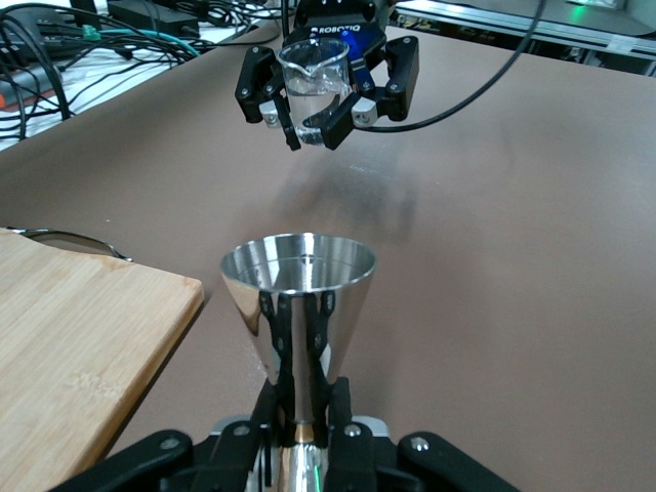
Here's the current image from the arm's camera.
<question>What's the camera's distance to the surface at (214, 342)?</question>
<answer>I'd estimate 26.9 centimetres.</answer>
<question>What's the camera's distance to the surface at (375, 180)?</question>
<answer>I'd estimate 45.7 centimetres.</answer>
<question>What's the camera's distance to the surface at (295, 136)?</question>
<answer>I'd estimate 30.2 centimetres.</answer>
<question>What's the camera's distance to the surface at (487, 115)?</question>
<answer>I'd estimate 65.8 centimetres.</answer>
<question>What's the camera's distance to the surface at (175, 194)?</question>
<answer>I'd estimate 39.1 centimetres.</answer>
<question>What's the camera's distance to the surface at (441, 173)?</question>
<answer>I'd estimate 48.6 centimetres.</answer>
